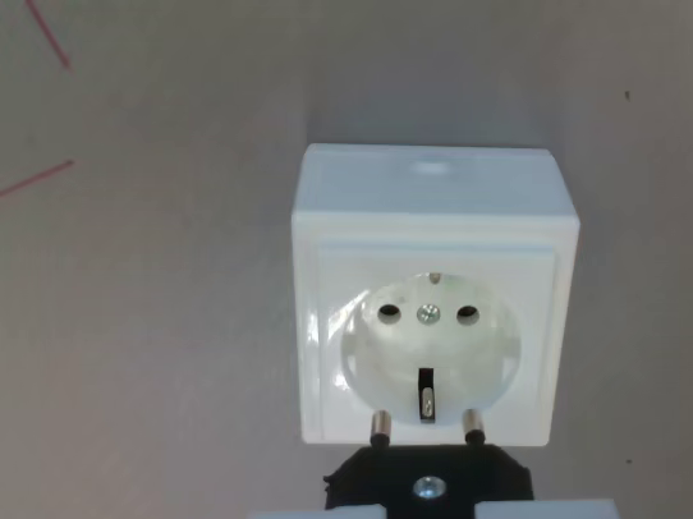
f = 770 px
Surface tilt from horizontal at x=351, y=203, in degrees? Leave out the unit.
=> 87
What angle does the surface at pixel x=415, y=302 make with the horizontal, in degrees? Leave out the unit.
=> 2
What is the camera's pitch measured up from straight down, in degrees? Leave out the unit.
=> 24
